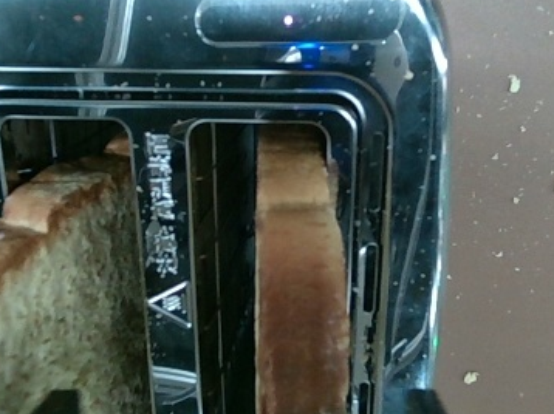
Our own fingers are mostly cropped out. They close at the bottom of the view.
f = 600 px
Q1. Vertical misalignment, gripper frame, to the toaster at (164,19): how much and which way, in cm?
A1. 10.2 up

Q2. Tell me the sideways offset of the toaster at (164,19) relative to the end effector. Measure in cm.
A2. 1.8 left

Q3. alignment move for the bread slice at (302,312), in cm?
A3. 1.4 right; 4.1 up

